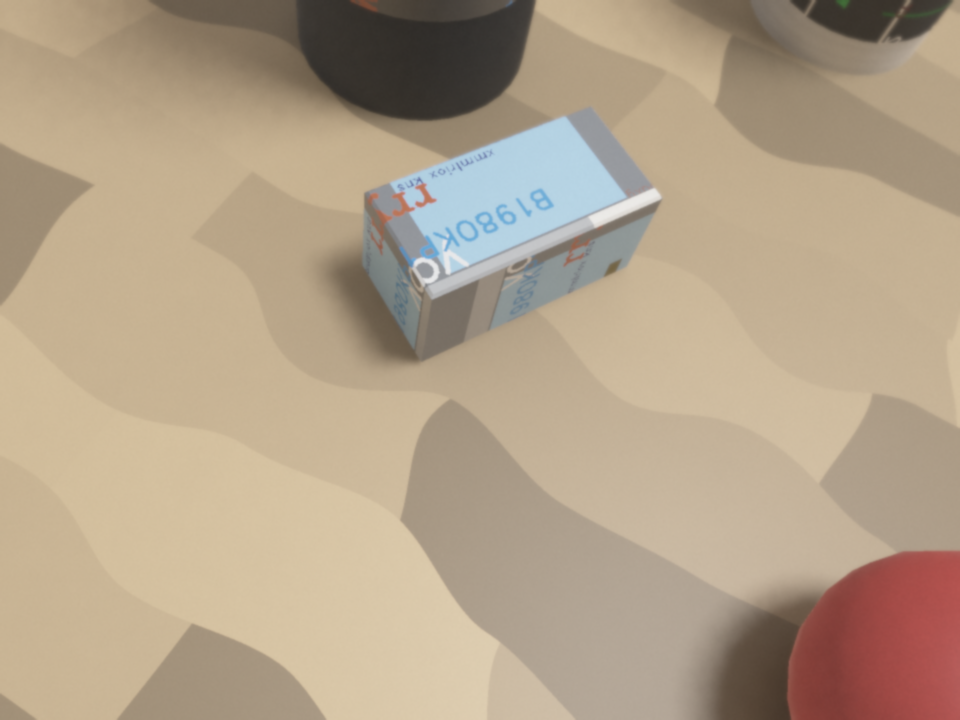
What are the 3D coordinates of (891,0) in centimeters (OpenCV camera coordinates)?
(13.4, -11.7, 28.2)

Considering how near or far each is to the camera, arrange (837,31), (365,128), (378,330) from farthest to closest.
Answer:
1. (837,31)
2. (365,128)
3. (378,330)

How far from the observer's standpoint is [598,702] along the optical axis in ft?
0.667

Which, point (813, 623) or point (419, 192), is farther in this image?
point (419, 192)

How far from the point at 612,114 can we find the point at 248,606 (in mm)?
190

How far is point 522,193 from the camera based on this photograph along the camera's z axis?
0.223m

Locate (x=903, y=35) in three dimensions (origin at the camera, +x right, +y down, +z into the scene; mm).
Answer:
(145, -111, 296)

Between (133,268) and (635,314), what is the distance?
14.2 centimetres

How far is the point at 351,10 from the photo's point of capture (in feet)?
0.792

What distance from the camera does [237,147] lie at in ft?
0.855

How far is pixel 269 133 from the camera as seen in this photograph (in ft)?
0.868

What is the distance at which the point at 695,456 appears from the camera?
23.5cm

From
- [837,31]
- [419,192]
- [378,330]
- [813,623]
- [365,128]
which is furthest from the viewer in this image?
[837,31]

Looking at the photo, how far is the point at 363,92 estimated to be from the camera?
0.267 meters

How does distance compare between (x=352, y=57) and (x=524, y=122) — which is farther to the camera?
(x=524, y=122)

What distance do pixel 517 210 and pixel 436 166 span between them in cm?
2.4

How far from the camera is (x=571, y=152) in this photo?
23.1cm

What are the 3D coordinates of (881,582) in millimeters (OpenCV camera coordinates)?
(83, 46, 179)

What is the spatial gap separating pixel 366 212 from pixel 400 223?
0.55 inches

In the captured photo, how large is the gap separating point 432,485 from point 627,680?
2.63 inches

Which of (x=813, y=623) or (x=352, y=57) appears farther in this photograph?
(x=352, y=57)

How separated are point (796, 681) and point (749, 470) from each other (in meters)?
0.064

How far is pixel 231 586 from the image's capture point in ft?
0.669
